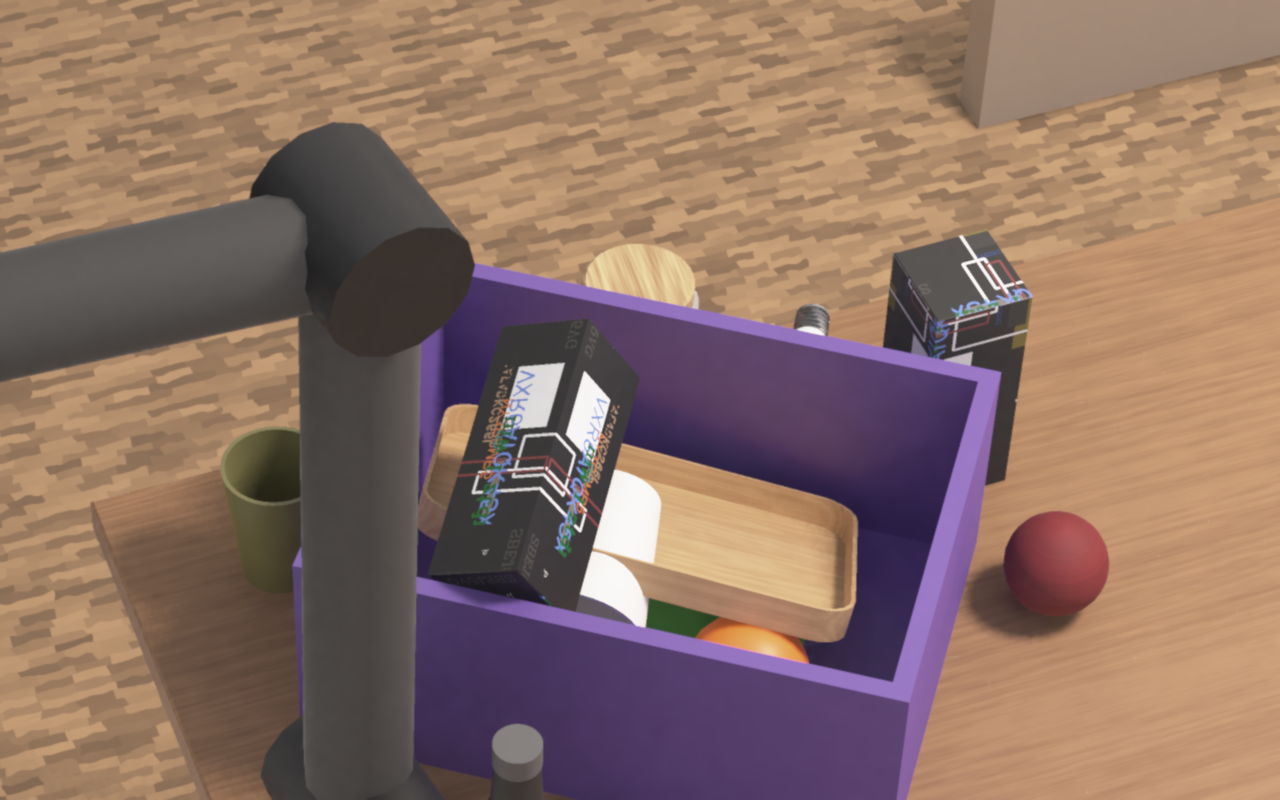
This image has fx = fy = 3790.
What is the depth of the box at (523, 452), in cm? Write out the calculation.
Actual size ~ 9.7 cm
Edges: (469, 437), (612, 477)
Size in the image = sqrt((612 - 469)**2 + (477 - 437)**2) = 148 px
Distance = focal length * actual size / size in the image = 3790 * 9.7 / 148 = 248.4 cm
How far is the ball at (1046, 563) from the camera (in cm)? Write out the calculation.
Actual size ~ 7.1 cm
Edges: (1003, 563), (1108, 563)
Size in the image = 1108 - 1003 = 105 px
Distance = focal length * actual size / size in the image = 3790 * 7.1 / 105 = 256.3 cm
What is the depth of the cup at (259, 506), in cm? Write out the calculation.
Actual size ~ 11.3 cm
Edges: (259, 428), (261, 589)
Size in the image = sqrt((261 - 259)**2 + (589 - 428)**2) = 161 px
Distance = focal length * actual size / size in the image = 3790 * 11.3 / 161 = 266.0 cm
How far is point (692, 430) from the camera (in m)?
2.640
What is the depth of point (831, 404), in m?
2.587
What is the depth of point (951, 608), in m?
2.545
